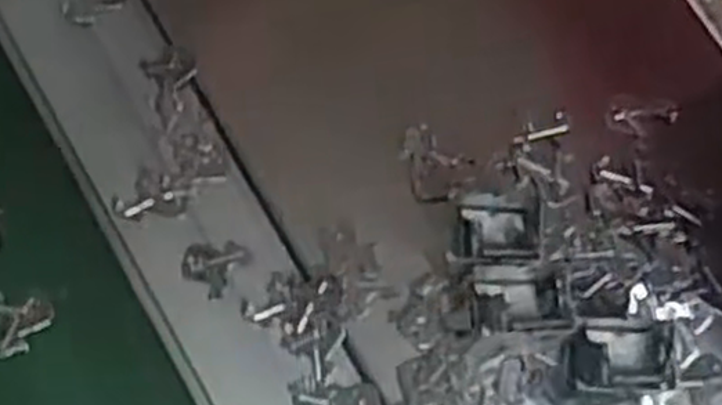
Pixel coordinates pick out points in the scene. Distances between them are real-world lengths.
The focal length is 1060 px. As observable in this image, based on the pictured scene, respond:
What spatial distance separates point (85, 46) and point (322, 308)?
0.430 feet

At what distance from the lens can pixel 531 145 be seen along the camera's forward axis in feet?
1.213

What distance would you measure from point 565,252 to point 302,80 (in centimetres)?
27.5

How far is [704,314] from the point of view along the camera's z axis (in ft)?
1.171

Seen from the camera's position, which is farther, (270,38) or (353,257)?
(270,38)

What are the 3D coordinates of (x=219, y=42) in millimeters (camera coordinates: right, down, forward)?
(-76, -86, 562)

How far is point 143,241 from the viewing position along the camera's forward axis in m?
0.361

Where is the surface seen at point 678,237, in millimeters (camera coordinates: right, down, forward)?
(108, 12, 362)

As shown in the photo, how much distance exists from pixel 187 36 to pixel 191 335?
0.792 ft

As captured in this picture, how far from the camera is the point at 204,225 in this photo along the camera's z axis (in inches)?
14.39

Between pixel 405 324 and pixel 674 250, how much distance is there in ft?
0.310

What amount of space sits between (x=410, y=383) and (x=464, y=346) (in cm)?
2.2

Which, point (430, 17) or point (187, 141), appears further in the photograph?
point (430, 17)

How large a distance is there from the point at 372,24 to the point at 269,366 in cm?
28.1

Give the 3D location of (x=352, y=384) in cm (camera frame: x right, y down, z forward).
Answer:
(-0.3, 6.1, 35.1)

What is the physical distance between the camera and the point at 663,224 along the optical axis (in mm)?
362

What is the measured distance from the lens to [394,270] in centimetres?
35.7

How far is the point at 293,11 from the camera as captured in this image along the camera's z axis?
1.839 feet

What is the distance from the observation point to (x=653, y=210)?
1.195 feet

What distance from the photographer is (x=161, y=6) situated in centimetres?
53.1

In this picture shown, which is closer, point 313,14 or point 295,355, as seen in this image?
point 295,355
